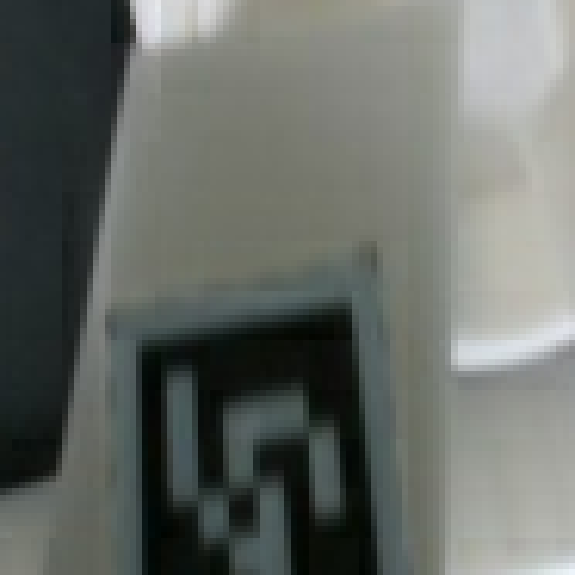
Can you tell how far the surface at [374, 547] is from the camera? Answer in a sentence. From the viewpoint of this photo, the surface at [374, 547] is 0.084 m away.
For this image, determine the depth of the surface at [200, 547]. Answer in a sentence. The camera is separated from the surface at [200, 547] by 0.085 m.
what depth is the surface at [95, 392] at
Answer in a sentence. The z-distance from the camera to the surface at [95, 392] is 0.091 m.
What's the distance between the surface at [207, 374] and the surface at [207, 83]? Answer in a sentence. The segment joining the surface at [207, 374] and the surface at [207, 83] has a length of 0.019 m.
